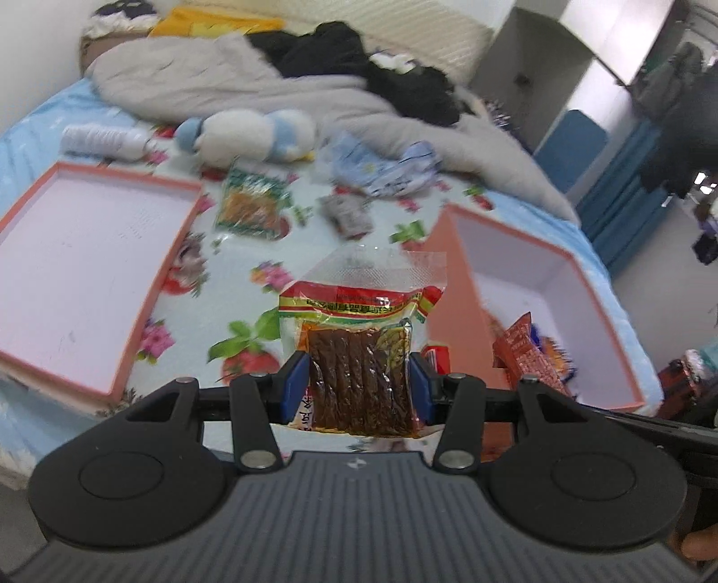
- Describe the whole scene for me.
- The view looks over a black gripper at a bed with a floral cover, where a salmon-pink box sits open with its lid off to the left. A few packets, a white bottle and a plush toy lie on the bed, with a grey blanket and dark clothes piled further back. Shelving, a blue curtain and hanging clothes are on the right.
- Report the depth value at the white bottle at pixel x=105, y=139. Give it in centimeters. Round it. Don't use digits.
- Forty-four centimetres
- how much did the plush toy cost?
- Can't tell from a photo.
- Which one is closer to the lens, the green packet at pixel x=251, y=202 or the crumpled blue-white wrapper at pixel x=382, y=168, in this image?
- The green packet
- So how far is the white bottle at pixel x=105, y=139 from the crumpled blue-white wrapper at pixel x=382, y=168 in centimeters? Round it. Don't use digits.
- Fifty-six centimetres
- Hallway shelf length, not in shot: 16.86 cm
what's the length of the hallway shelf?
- 16.86 cm
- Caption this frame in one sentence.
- A black gripper with blue fingertips holds a clear and red snack packet over a bed with a floral cover, next to a pink box.
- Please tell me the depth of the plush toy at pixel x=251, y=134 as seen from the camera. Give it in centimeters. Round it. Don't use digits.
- Forty-nine centimetres
